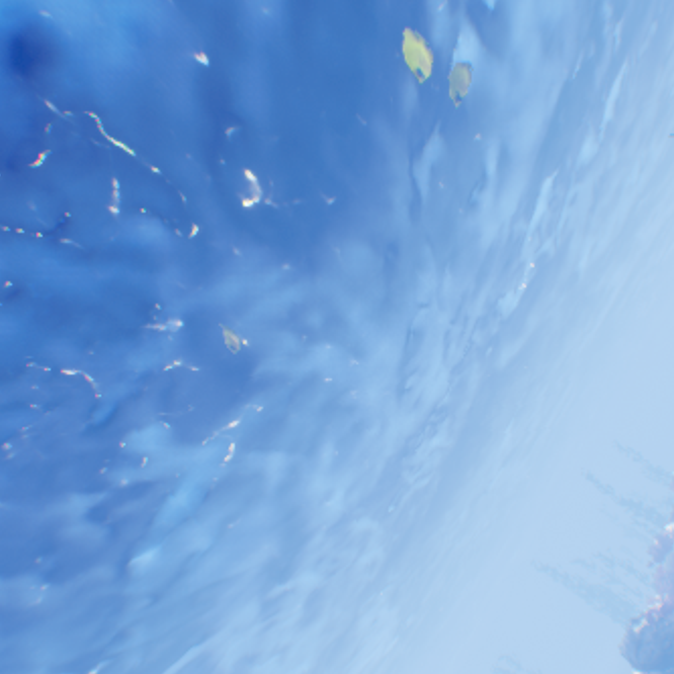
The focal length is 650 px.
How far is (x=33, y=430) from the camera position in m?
9.70

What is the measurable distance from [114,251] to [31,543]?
497 cm

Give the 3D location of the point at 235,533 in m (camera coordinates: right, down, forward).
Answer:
(-2.37, 4.83, 15.91)

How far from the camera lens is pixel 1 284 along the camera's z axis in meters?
8.32

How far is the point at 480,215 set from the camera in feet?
59.8

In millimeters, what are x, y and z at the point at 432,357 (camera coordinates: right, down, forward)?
(3152, 700, 20611)

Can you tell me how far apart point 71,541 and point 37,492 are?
62.2 inches

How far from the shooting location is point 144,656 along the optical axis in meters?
15.3

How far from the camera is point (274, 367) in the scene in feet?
45.0

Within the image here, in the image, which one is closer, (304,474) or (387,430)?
(304,474)

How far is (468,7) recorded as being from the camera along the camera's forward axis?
1296cm

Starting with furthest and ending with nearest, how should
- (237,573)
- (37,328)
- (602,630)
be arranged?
(602,630) > (237,573) > (37,328)

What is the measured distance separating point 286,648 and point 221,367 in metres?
15.3

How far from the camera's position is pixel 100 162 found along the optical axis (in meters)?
8.55

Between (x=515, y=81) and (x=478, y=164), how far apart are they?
2.11 meters

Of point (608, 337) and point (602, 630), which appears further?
point (602, 630)

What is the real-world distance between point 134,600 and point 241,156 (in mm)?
9372

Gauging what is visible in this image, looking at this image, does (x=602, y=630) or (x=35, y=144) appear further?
(x=602, y=630)

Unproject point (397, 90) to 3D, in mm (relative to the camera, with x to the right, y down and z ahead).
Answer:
(1223, -4590, 12471)

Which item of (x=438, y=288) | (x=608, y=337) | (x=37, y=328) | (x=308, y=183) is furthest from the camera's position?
(x=608, y=337)

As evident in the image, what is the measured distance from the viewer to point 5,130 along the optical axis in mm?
7542

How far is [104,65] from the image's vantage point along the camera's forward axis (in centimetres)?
802

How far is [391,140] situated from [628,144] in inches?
717
